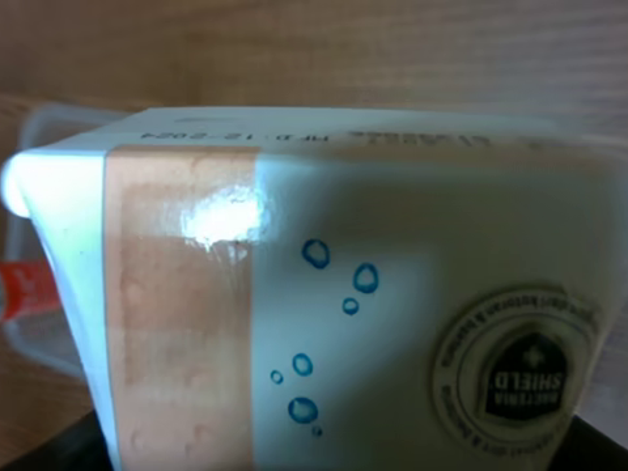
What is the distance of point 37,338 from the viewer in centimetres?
35.3

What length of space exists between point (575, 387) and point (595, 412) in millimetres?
224

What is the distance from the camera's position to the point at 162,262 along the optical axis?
2.13 inches

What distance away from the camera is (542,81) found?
0.732 feet

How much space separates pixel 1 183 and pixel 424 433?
1.345ft

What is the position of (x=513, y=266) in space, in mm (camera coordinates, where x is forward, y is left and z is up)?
(49, -24, -4)

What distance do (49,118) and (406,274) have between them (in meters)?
0.370

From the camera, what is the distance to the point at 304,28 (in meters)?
0.264

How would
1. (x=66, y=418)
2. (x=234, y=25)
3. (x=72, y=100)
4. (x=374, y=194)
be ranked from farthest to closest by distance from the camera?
(x=66, y=418)
(x=72, y=100)
(x=234, y=25)
(x=374, y=194)

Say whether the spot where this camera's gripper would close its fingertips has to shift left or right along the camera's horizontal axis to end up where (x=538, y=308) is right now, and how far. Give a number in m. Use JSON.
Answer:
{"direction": "right", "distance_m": 0.024}

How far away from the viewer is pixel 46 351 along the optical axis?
35.0 centimetres

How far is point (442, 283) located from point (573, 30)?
23.5 cm

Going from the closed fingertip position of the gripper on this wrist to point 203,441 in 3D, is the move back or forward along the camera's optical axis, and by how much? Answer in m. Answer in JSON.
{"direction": "back", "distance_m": 0.036}

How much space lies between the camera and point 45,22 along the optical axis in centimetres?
33.0

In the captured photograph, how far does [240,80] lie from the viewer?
0.280 m

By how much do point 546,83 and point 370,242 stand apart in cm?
22.5

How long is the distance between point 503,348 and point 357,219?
0.024 meters

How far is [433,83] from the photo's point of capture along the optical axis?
0.241 meters

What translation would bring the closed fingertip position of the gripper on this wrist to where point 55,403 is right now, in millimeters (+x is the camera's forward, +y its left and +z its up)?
(256, 214, -103)

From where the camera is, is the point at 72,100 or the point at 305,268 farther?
the point at 72,100

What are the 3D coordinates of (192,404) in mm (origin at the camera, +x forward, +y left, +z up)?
(58, 16, -23)

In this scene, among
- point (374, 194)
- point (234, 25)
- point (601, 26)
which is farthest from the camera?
point (234, 25)

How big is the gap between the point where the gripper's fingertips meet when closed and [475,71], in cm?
20.7

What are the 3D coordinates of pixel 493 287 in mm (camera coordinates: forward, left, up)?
(50, -21, -6)

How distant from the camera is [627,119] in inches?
8.32

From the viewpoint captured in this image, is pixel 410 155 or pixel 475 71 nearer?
pixel 410 155

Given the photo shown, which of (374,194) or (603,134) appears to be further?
(603,134)
